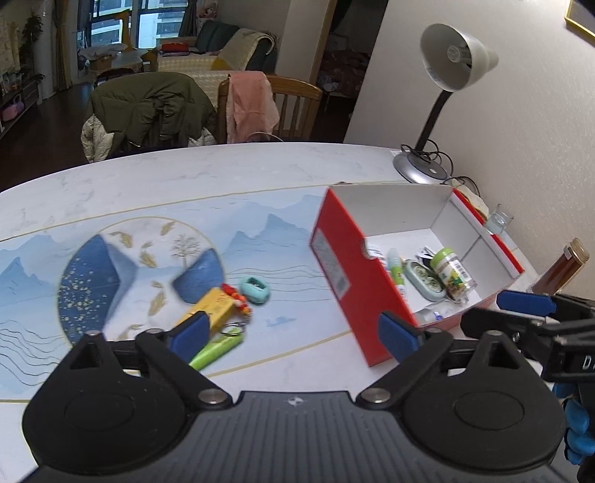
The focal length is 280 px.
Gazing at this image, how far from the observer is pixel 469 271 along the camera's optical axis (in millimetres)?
450

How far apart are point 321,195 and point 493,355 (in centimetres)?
48.1

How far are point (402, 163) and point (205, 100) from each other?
848 mm

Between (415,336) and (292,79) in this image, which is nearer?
(415,336)

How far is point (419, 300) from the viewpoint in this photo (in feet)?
1.32

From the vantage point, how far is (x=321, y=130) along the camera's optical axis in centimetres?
264.5

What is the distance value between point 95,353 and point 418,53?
46.53 inches

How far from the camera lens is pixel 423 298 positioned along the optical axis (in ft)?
1.33

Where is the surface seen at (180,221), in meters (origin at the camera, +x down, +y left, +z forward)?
(-0.041, 0.181, 0.415)

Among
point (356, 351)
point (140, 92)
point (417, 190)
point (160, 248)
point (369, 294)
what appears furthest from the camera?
point (140, 92)

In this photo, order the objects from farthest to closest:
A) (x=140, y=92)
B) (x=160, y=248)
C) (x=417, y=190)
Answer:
1. (x=140, y=92)
2. (x=417, y=190)
3. (x=160, y=248)

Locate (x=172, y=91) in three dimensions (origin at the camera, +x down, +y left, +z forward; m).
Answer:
(-0.653, 0.512, 0.952)

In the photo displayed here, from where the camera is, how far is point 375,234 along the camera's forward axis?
18.79 inches

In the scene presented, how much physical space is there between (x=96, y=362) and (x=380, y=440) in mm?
90

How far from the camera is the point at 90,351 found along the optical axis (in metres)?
0.07

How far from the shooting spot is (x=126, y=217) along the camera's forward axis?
397 mm

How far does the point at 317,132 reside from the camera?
258.8 cm

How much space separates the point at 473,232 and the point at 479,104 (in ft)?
1.79

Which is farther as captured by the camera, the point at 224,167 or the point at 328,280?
the point at 224,167

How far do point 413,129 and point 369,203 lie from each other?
0.73 metres

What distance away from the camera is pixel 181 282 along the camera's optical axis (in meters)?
0.34

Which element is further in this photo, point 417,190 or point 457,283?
point 417,190

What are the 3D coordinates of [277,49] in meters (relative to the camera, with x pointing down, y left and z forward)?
(-1.486, 0.132, 1.699)
